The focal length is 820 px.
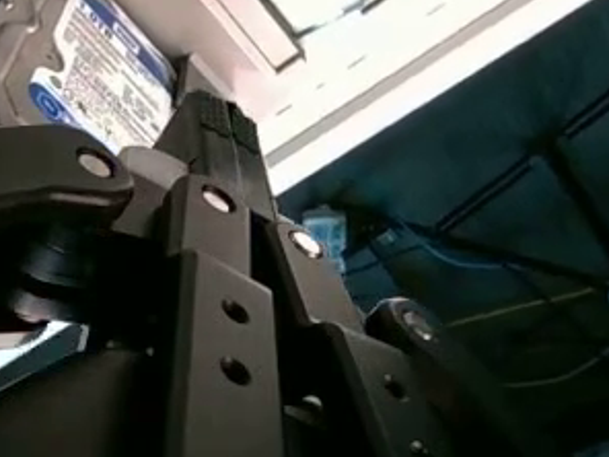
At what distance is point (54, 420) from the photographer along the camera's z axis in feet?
0.246

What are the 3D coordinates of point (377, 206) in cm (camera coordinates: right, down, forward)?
(11.8, -3.7, 141.2)

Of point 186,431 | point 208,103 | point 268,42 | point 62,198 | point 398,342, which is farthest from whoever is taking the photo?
point 268,42

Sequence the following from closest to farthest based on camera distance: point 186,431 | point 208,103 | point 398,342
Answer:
point 186,431, point 398,342, point 208,103

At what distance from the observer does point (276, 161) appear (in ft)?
1.316

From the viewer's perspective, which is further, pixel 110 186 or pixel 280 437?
pixel 110 186

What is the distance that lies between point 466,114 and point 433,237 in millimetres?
200

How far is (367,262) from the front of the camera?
147.1 cm

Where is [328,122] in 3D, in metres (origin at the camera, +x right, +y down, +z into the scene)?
(0.010, -0.051, 0.394)

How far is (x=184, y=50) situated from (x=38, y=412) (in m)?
0.294

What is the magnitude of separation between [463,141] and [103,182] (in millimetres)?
1277

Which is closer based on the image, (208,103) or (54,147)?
(54,147)

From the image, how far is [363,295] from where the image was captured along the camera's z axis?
4.994ft

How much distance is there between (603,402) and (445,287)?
1.525ft

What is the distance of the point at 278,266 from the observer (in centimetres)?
12.2

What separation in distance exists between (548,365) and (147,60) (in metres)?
1.477

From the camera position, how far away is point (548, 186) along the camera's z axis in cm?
140.2

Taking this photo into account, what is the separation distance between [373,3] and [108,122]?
0.127 metres

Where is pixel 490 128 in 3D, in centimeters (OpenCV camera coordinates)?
(28.6, -15.8, 134.0)

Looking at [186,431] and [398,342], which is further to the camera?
[398,342]

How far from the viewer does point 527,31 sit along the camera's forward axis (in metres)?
0.370

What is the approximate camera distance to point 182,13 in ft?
1.122

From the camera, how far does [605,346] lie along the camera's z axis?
1646 millimetres
